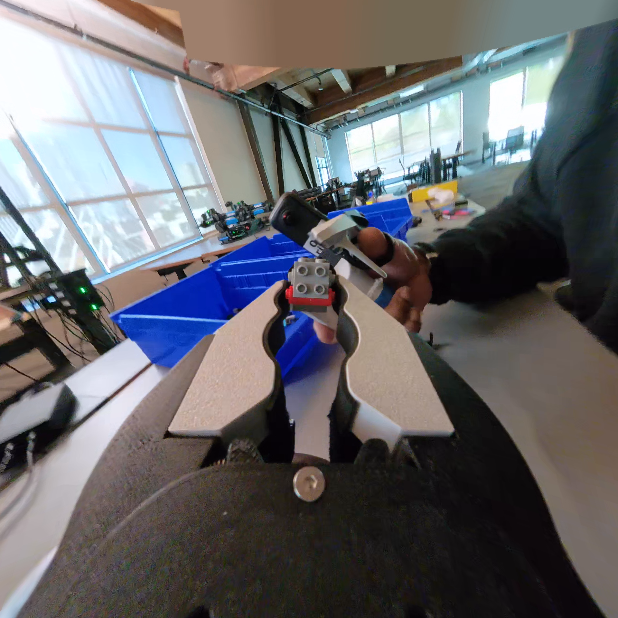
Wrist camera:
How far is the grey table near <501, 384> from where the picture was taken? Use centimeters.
~23.6 centimeters

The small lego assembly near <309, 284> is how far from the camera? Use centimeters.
~12.1 centimeters

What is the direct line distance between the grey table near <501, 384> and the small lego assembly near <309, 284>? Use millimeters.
~224 millimeters

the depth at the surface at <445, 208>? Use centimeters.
~123.6 centimeters

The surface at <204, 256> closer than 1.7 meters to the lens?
no

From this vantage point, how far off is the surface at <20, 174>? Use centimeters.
~209.3 centimeters

